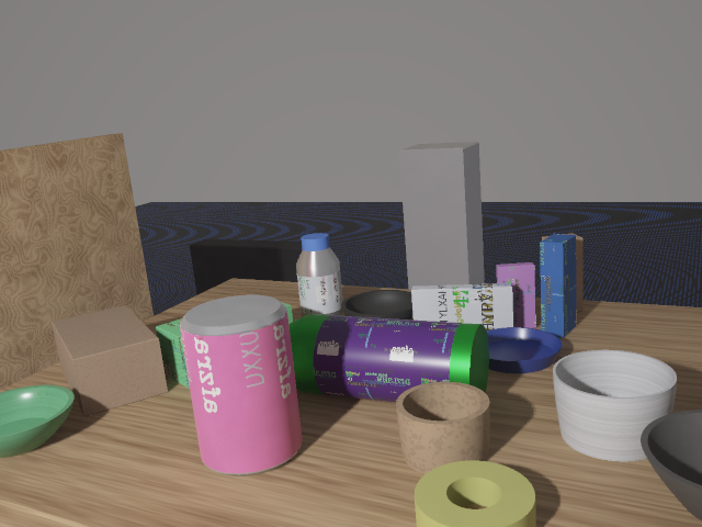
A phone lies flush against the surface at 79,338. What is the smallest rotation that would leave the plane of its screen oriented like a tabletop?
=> Around 0 degrees.
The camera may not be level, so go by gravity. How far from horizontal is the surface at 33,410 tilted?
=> Around 46 degrees.
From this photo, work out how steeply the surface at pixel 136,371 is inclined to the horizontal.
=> Around 90 degrees.
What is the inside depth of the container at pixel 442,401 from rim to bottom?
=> Around 4 cm.
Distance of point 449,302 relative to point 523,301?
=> Around 8 cm.
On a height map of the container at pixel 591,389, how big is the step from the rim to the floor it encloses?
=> Around 4 cm.
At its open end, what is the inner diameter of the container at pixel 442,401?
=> Around 5 cm.
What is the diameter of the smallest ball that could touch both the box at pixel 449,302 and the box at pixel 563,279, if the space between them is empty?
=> Around 3 cm.
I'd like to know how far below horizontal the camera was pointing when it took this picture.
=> Around 15 degrees.
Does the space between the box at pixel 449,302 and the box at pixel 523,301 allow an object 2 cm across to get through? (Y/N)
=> N.
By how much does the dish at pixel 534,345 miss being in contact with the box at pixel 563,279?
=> Around 2 cm.
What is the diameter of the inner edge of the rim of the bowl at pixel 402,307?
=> Around 8 cm.
